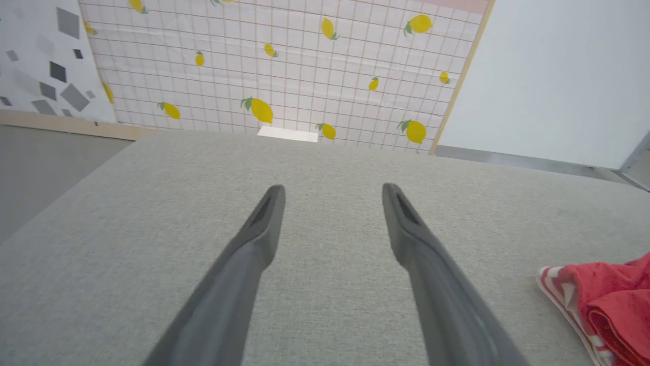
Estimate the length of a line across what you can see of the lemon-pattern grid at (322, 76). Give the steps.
True size ≈ 127.7 cm
Edges: (101, 76), (459, 76)
Size in pixels = 459 - 101 = 358 px
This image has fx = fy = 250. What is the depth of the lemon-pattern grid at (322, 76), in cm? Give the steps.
Distance from the camera = focal length · true size / size in pixels = 250 · 127.7 / 358 = 89.2 cm
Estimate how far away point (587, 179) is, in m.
0.481
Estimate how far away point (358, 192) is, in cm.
32.5
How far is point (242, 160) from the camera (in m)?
0.365
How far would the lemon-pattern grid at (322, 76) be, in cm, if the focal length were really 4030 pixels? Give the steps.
Distance from the camera = focal length · true size / size in pixels = 4030 · 127.7 / 358 = 1437.5 cm
